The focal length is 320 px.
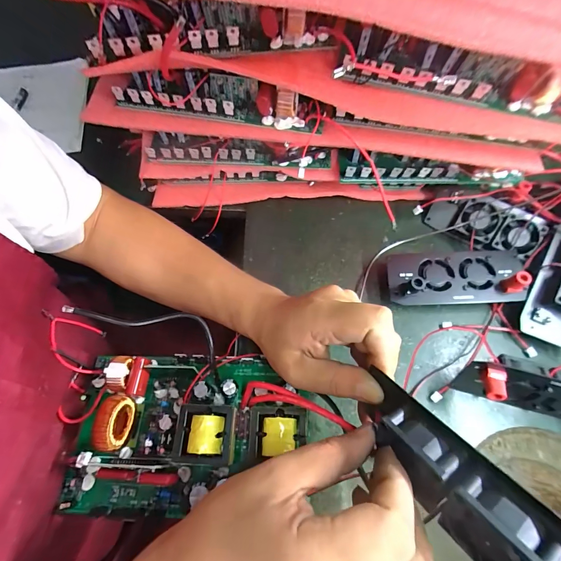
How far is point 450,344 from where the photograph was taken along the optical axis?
33.0cm

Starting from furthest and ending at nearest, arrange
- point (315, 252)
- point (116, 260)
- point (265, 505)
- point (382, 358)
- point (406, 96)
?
1. point (315, 252)
2. point (116, 260)
3. point (406, 96)
4. point (382, 358)
5. point (265, 505)

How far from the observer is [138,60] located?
0.860 ft

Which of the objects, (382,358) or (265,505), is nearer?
(265,505)

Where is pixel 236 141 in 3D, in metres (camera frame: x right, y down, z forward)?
(-0.050, -0.158, 0.366)

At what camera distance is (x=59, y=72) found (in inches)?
20.15

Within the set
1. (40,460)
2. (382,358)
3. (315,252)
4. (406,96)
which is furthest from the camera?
(315,252)

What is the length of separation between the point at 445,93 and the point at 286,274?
226mm

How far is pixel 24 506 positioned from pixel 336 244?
357mm

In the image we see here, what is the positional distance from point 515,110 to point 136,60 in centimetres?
33.0

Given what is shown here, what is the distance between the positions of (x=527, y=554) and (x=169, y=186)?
43.7cm

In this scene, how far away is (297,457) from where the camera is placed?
18.3cm

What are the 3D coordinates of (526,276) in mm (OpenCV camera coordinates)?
(241, -4, 317)

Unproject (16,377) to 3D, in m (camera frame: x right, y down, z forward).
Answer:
(-0.178, 0.065, 0.217)

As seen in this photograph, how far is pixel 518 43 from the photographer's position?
0.208 m

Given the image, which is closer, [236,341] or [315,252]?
[236,341]

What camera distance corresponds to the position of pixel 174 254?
31.3cm

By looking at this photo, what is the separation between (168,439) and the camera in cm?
27.1

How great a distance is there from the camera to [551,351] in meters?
0.320

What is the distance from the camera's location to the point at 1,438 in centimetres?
20.2

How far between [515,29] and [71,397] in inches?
17.58

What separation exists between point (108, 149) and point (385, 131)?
0.359 m

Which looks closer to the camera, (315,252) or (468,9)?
(468,9)
